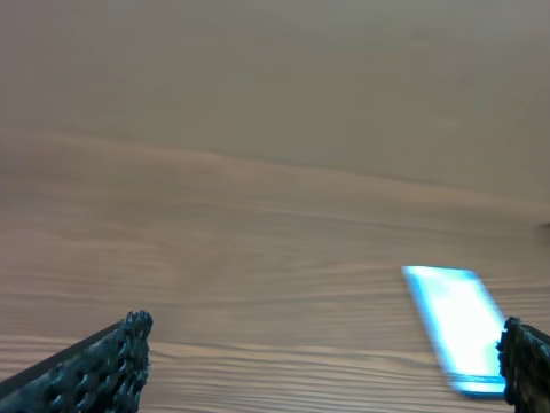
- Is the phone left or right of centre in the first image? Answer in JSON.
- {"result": "right"}
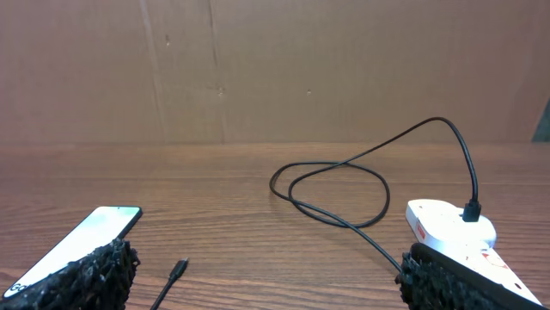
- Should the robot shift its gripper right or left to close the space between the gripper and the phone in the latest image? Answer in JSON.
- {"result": "left"}
